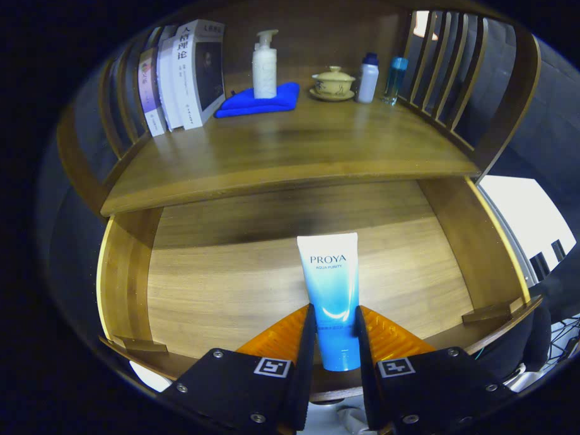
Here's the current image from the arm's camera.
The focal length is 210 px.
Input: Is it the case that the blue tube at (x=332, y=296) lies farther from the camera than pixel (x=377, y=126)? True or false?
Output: False
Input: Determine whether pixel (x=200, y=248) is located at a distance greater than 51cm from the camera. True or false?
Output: False
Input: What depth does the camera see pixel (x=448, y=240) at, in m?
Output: 0.247
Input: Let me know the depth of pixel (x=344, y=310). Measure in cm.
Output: 12.5
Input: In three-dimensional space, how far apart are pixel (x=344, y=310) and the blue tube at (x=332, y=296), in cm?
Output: 1.5
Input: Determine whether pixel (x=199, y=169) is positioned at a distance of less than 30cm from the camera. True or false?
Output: True
